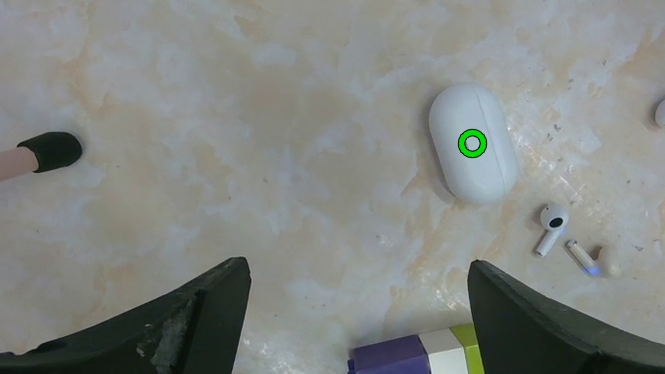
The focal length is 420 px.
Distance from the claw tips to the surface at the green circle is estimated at 111 mm.
